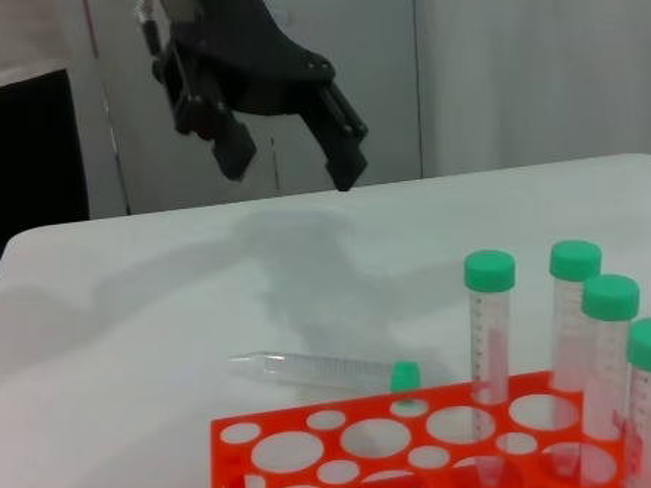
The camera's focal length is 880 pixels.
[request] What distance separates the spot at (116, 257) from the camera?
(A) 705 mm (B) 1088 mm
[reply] A
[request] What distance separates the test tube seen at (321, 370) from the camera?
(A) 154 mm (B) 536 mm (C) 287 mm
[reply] B
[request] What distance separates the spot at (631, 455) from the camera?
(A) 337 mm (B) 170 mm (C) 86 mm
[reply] A
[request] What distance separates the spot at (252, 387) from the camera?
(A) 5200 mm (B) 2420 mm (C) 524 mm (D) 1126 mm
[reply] C
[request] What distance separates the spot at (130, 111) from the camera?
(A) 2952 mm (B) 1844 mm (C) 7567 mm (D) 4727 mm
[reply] B
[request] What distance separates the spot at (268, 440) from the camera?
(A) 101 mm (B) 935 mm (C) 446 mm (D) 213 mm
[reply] C
